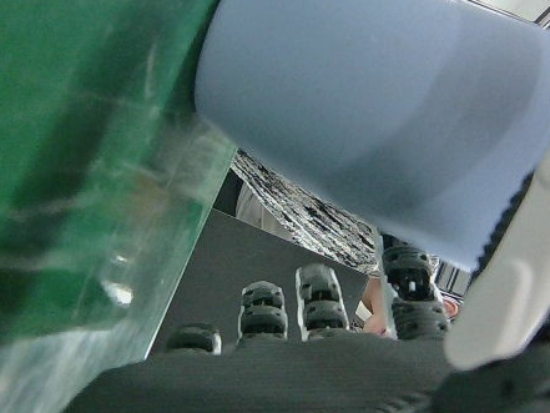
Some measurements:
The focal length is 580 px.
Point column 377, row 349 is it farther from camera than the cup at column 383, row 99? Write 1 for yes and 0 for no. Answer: 0
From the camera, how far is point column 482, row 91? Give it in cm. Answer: ~13.5 centimeters
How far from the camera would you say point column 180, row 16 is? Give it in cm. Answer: ~13.8 centimeters
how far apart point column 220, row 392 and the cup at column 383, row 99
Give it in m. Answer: ~0.084 meters
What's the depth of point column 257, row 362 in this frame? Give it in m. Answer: ~0.098 meters
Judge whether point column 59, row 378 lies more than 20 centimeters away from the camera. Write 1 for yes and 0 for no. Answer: 0
